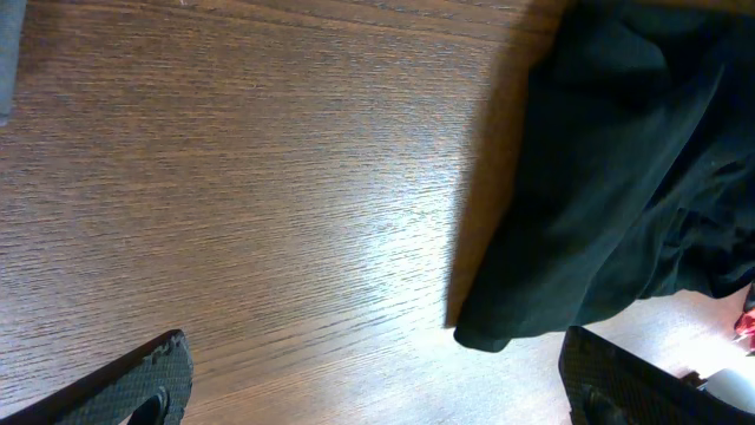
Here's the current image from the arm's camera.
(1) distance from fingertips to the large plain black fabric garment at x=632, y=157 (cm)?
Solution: 18.4
